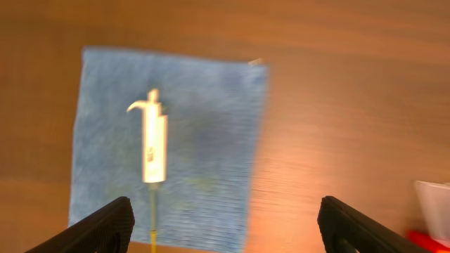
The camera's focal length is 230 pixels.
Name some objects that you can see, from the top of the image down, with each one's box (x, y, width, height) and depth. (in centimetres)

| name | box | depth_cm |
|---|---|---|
| blue cloth | [69, 47, 198, 205] | 35.8 |
| white plastic tool | [127, 89, 40, 94] | 34.0 |

